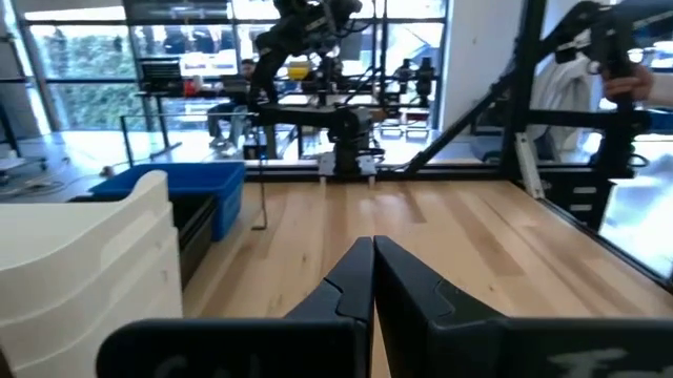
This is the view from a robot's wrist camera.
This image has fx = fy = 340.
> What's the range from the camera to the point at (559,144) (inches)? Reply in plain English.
In this image, the depth of the point at (559,144) is roughly 98.8 inches.
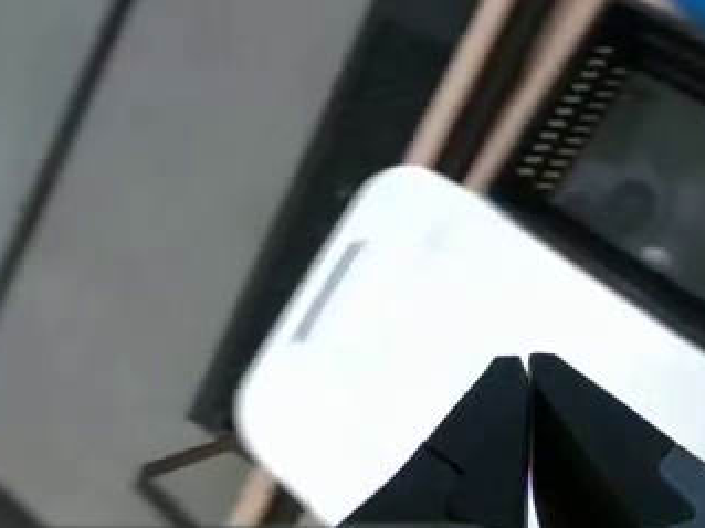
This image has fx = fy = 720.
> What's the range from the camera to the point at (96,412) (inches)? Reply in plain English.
In this image, the depth of the point at (96,412) is roughly 69.9 inches.
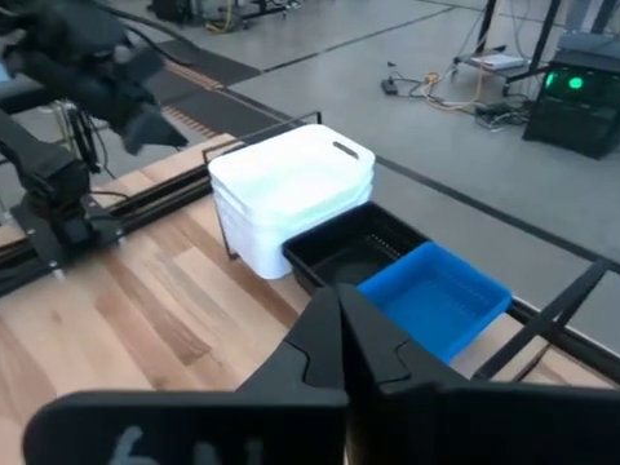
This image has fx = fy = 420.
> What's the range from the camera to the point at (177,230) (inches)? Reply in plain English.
In this image, the depth of the point at (177,230) is roughly 28.0 inches.
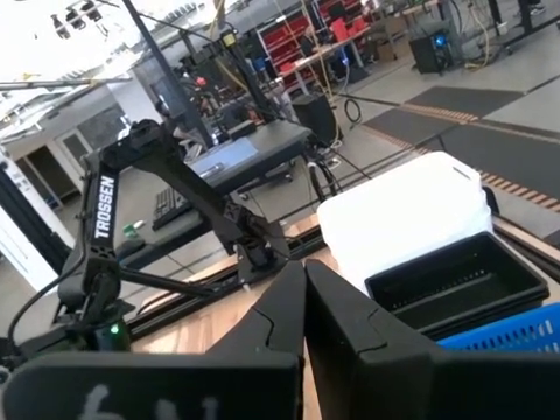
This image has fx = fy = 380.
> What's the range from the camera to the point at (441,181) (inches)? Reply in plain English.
In this image, the depth of the point at (441,181) is roughly 20.6 inches.
